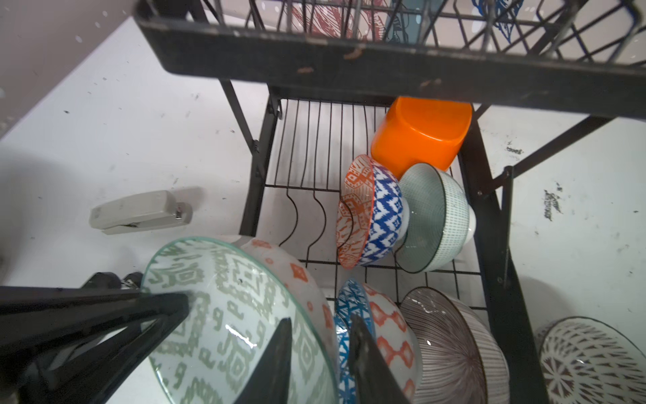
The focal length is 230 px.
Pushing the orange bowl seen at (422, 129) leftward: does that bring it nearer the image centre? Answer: yes
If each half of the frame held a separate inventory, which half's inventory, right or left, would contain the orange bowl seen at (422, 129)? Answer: right
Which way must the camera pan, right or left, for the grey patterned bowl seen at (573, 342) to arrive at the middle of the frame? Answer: right
